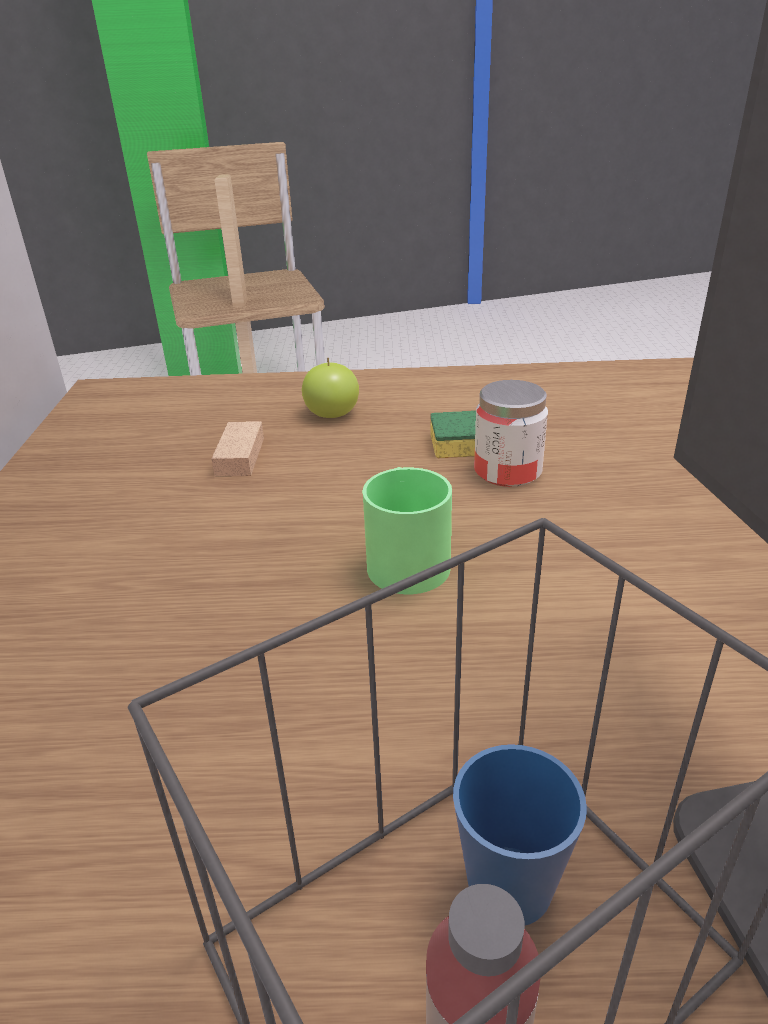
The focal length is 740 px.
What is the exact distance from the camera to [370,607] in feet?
1.143

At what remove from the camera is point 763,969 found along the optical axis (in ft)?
1.211

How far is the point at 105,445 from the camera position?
0.894m

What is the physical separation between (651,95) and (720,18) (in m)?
0.410

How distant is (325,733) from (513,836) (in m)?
0.148

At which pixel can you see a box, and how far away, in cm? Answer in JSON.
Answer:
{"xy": [238, 449], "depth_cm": 82.3}

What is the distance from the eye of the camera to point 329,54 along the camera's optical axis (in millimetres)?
2913

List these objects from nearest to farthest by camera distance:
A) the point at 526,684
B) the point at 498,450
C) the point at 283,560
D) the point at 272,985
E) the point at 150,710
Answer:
the point at 272,985, the point at 526,684, the point at 150,710, the point at 283,560, the point at 498,450

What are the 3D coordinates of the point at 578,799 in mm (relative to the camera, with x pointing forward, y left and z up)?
(377, -99, -146)

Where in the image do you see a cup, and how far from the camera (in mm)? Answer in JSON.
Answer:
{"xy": [519, 820], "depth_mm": 424}

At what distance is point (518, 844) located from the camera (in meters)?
0.432

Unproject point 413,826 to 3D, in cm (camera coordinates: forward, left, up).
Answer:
(45.3, -1.8, -19.2)

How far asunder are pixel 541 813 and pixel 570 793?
0.035 m

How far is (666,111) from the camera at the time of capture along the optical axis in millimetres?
3425

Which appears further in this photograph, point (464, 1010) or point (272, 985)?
point (464, 1010)

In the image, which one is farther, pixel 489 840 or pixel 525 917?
pixel 489 840

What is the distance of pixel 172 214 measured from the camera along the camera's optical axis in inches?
91.54

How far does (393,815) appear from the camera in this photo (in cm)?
46.0

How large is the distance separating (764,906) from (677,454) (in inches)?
11.49
